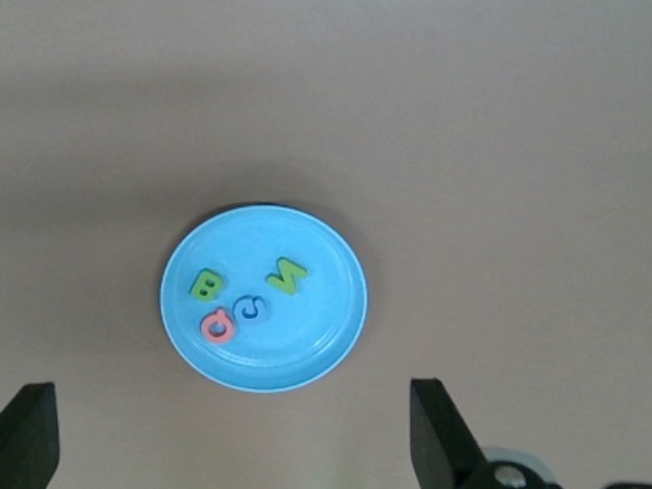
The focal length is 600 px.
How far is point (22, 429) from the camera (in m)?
0.13
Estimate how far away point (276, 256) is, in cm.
58.3
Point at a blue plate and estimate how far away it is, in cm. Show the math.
Pixel: (264, 285)
Edges: (161, 299), (366, 299)
Apparent span = 366 - 161 = 205 px
Real span ~ 19.6 cm
Distance from the camera = focal length * real span / apparent span = 600 * 19.6 / 205 = 57.4 cm
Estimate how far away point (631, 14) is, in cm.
53.0
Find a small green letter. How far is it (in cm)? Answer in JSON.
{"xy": [209, 282], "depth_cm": 58.5}
